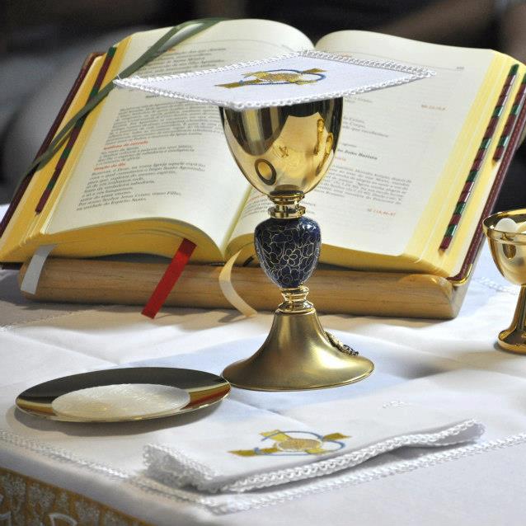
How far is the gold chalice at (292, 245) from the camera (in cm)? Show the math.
Opposite edges: (277, 106), (299, 390)
Actual span ≈ 19.7 cm
Span in pixels = √((299 - 277)² + (390 - 106)²) = 285 px
Focal length ≈ 2520 px
Depth = focal length · actual span / span in pixels = 2520 · 19.7 / 285 = 174.2 cm
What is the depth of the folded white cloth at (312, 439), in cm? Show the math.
Opposite edges: (147, 476), (451, 416)
Actual span ≈ 19.8 cm
Span in pixels = √((451 - 147)² + (476 - 416)²) = 310 px
Depth = focal length · actual span / span in pixels = 2520 · 19.8 / 310 = 161.0 cm
